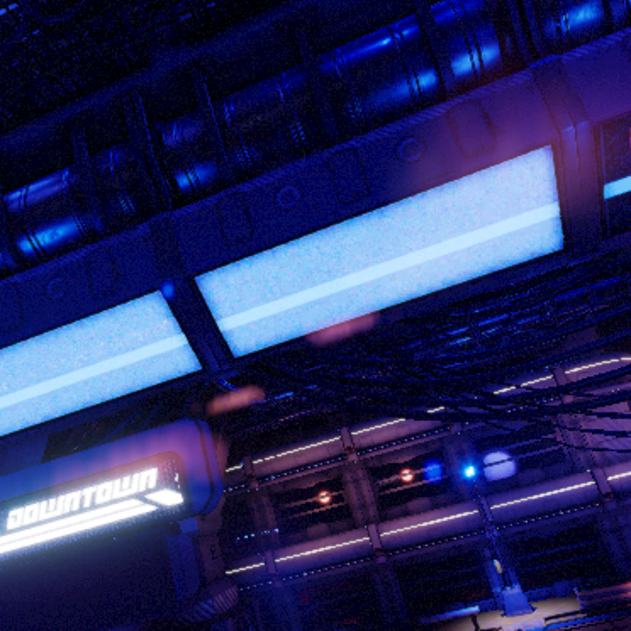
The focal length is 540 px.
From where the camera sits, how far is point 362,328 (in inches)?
301

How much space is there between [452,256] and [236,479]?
2162 cm

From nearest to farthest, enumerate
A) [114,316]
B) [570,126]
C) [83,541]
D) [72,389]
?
1. [83,541]
2. [570,126]
3. [114,316]
4. [72,389]

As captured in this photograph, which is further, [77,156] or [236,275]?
[77,156]

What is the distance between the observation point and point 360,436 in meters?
25.3

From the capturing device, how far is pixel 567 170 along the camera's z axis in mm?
6662

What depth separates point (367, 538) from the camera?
23974 mm

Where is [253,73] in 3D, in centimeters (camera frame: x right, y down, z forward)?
(-95, -353, 837)

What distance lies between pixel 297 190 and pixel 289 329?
1837 mm

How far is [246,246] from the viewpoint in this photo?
6.93 meters

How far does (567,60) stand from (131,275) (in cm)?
583

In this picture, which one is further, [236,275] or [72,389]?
[72,389]

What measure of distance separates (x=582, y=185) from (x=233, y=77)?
5022 millimetres

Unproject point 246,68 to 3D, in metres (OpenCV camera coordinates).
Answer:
(-1.04, -3.55, 8.25)

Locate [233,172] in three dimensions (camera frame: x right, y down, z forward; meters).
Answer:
(-1.18, -1.96, 7.73)

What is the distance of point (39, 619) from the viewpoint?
4700 mm

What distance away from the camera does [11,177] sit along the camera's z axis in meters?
8.75

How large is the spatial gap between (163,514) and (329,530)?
22.3 metres

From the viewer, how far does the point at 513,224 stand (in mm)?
7004

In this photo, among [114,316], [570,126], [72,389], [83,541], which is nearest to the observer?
[83,541]

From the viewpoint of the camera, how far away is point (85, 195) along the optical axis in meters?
7.69

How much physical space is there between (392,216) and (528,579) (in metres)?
22.5
